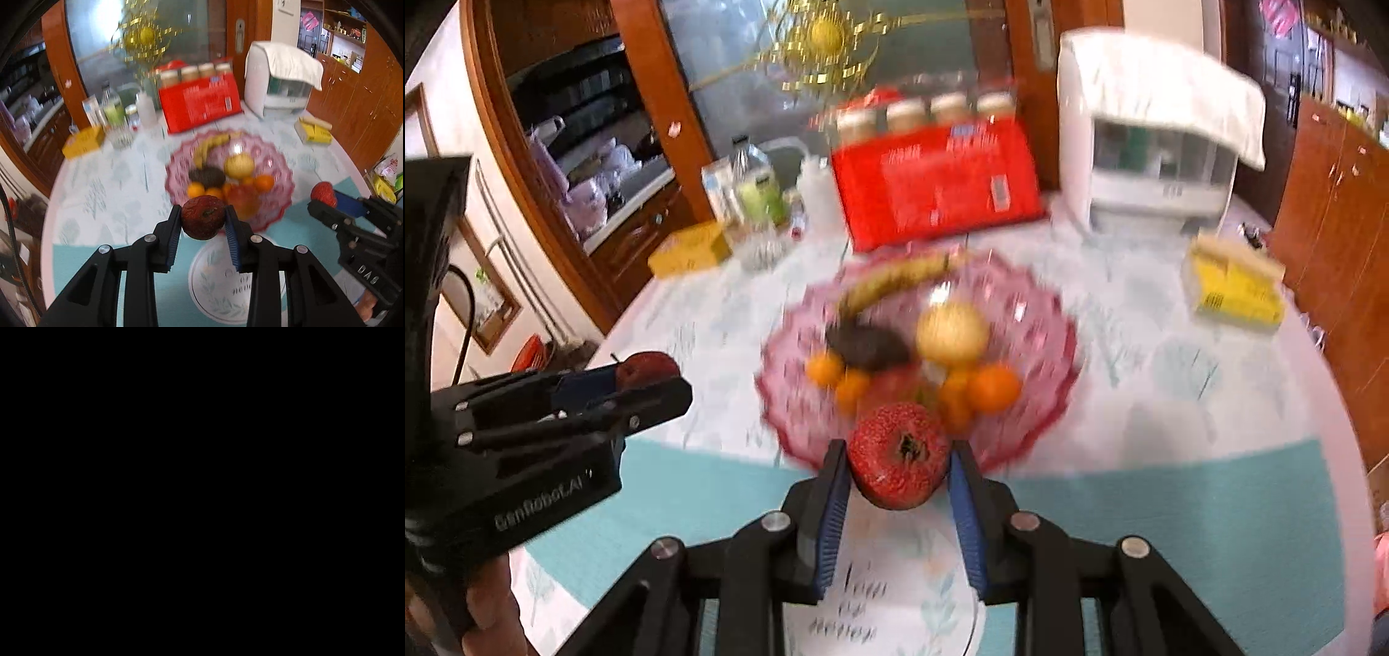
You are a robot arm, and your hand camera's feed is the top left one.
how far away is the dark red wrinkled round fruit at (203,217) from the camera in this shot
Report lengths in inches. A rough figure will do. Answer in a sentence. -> The dark red wrinkled round fruit at (203,217) lies at roughly 4 in from the camera.
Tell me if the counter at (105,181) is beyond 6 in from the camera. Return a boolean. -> True
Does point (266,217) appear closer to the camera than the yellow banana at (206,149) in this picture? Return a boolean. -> True
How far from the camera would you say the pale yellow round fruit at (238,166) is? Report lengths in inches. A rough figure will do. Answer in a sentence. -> The z-distance from the camera to the pale yellow round fruit at (238,166) is 13 in.
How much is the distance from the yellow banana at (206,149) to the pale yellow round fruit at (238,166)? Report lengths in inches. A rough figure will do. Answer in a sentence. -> The yellow banana at (206,149) and the pale yellow round fruit at (238,166) sit about 3 in from each other.
